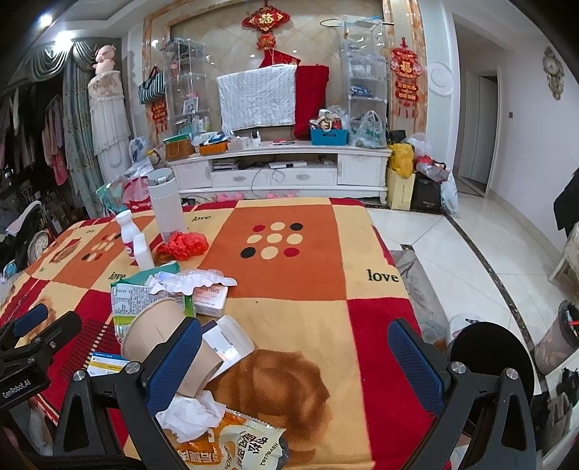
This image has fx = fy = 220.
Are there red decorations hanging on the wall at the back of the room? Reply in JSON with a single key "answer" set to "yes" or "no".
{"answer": "yes"}

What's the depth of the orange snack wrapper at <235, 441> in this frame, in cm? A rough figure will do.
The orange snack wrapper at <235, 441> sits about 12 cm away.

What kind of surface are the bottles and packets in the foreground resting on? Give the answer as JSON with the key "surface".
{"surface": "a table with a patterned, multicoloured tablecloth"}

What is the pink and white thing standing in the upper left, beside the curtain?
It looks like a tall object draped in a white lacy cover, with a pink stuffed toy on top.

